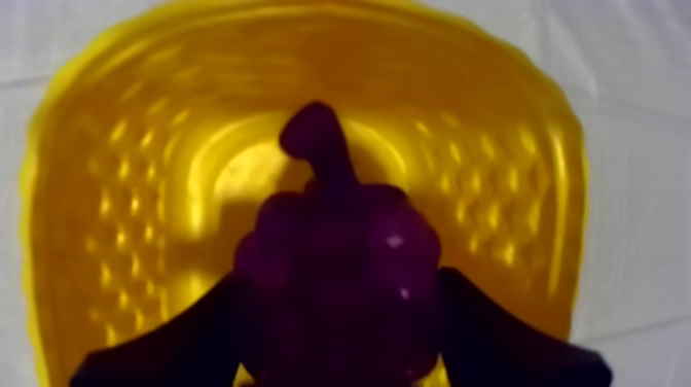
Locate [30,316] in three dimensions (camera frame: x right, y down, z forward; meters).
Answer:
(-0.208, 0.078, 0.184)

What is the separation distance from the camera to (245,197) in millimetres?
193

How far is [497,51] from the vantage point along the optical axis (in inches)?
8.28

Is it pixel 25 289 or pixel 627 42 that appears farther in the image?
pixel 627 42

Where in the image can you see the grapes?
(334, 269)

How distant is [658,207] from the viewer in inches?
9.17

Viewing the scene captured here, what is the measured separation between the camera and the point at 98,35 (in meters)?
0.183

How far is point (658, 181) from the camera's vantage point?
0.232 m

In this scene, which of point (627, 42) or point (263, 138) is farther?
point (627, 42)

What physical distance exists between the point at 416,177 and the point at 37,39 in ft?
0.809

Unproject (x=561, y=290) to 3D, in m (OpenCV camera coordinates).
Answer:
(0.130, 0.061, 0.224)

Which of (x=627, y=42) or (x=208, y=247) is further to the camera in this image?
(x=627, y=42)

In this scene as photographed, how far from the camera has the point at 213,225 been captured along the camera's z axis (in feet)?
0.626

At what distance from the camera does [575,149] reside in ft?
0.722

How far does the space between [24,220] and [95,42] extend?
11.6 cm

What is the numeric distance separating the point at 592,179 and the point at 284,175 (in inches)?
7.40

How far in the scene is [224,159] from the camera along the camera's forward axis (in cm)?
18.8

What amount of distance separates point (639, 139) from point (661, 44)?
8.7 centimetres
